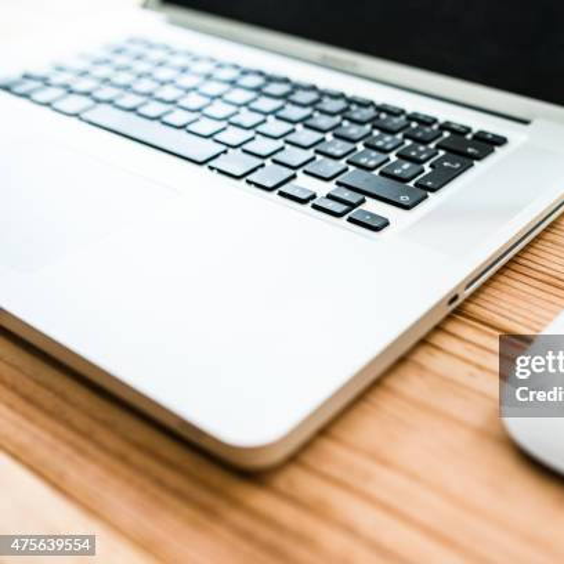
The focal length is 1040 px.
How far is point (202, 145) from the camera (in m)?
0.530
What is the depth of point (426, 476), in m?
0.380
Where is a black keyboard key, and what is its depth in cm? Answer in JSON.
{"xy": [154, 134], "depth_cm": 54.6}
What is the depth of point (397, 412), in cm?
40.3
